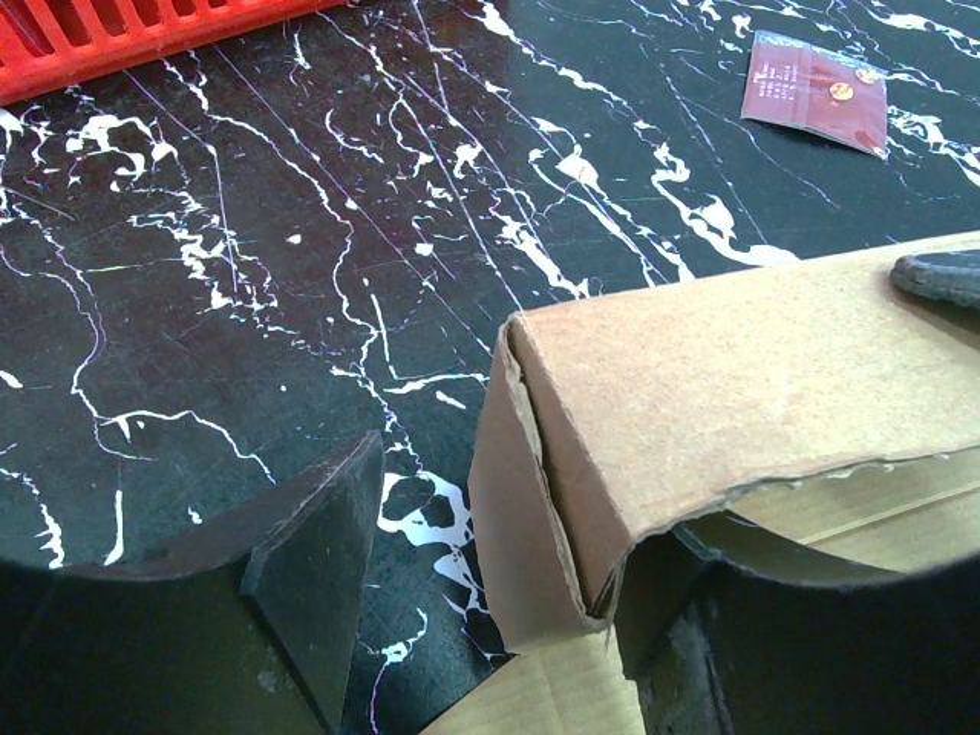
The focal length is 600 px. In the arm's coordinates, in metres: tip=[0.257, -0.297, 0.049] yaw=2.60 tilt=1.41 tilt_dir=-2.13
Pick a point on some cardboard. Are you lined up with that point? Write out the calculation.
Cardboard: pixel (640, 409)
Spot straight below the gripper: (484, 450)
Offset right in the image: about 0.019 m
Offset up in the image: about -0.018 m (as if seen from straight overhead; perspective puts the point's pixel above the landing spot)
Image right, in the arm's axes = (cos(yaw), sin(yaw)) = (cos(2.60), sin(2.60)) = (-0.857, 0.516)
Image up, in the arm's axes = (-sin(yaw), cos(yaw)) = (-0.516, -0.857)
Move = offset right * image right + offset up * image up = 0.019 * (-0.857, 0.516) + (-0.018) * (-0.516, -0.857) = (-0.007, 0.025) m
Goal = tip + move = (0.257, -0.297) + (-0.007, 0.025) = (0.250, -0.272) m
Length of the move = sqrt((-0.007)^2 + 0.025^2) = 0.026 m
Lined up (within 0.02 m)? 0.026 >= 0.02, so no
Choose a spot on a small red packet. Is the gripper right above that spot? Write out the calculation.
Small red packet: pixel (807, 88)
Spot straight below the gripper: (484, 450)
Offset right in the image: about 0.158 m
Offset up in the image: about 0.211 m
Image right, in the arm's axes = (cos(yaw), sin(yaw)) = (cos(2.60), sin(2.60)) = (-0.857, 0.516)
Image up, in the arm's axes = (-sin(yaw), cos(yaw)) = (-0.516, -0.857)
Move = offset right * image right + offset up * image up = 0.158 * (-0.857, 0.516) + 0.211 * (-0.516, -0.857) = (-0.244, -0.099) m
Goal = tip + move = (0.257, -0.297) + (-0.244, -0.099) = (0.013, -0.396) m
Length of the move = sqrt((-0.244)^2 + (-0.099)^2) = 0.263 m
Lined up (within 0.02 m)? 0.263 >= 0.02, so no
